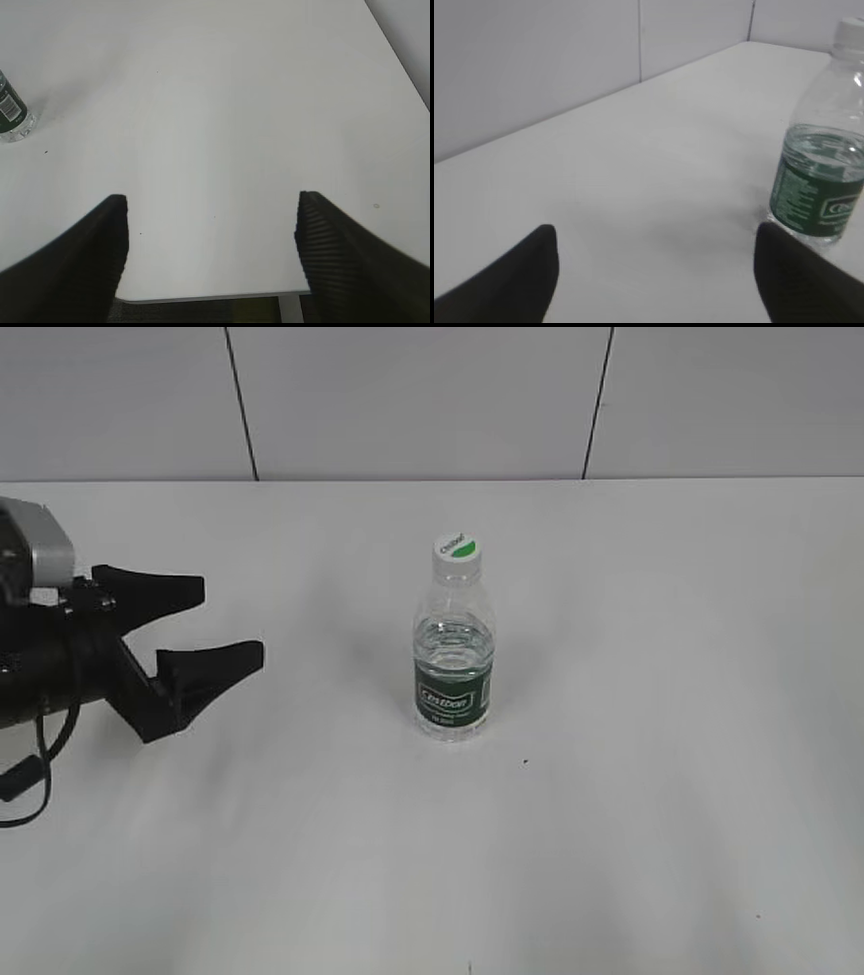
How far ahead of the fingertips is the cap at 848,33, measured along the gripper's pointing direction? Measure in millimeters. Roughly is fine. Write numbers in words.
One hundred twenty millimetres
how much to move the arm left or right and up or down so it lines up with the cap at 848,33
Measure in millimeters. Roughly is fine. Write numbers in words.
Right: one hundred twenty millimetres / up: seventy millimetres
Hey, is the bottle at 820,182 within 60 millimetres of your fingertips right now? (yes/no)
No
